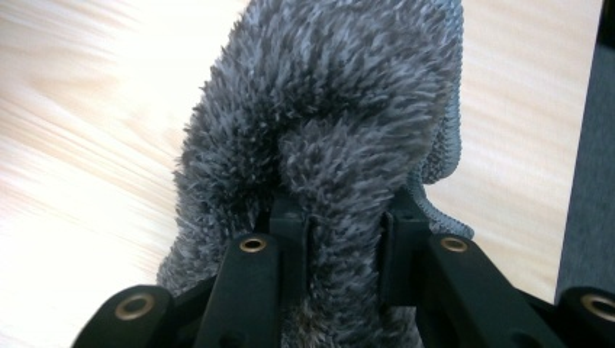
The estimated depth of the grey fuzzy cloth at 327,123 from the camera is 7.3 centimetres.
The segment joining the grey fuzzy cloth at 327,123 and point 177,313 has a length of 5.0 centimetres.
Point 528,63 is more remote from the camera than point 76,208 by 4.8 centimetres.
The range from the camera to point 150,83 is 17.7 centimetres.
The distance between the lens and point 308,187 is 7.5 centimetres.
